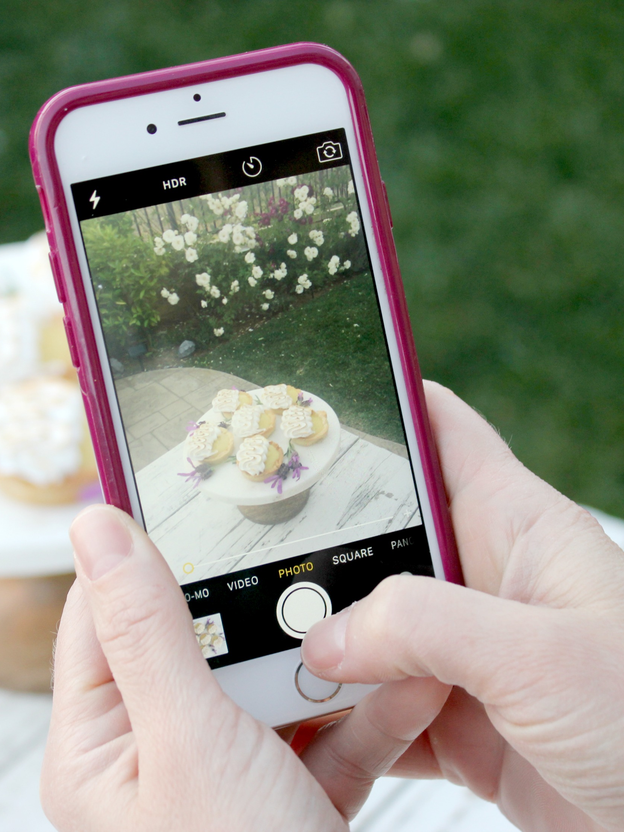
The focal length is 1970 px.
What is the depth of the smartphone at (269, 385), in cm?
42.1
